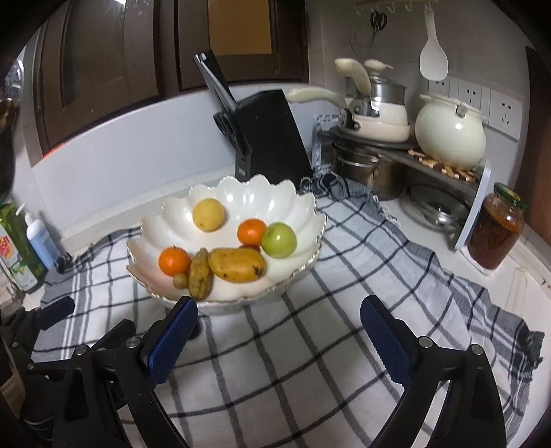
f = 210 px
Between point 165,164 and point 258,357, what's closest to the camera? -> Point 258,357.
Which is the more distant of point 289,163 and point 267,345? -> Point 289,163.
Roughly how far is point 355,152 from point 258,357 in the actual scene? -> 41.0 cm.
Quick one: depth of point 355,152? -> 40.2 cm.
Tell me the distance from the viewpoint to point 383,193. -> 42.8 cm.
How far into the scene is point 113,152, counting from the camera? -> 32.7 cm.
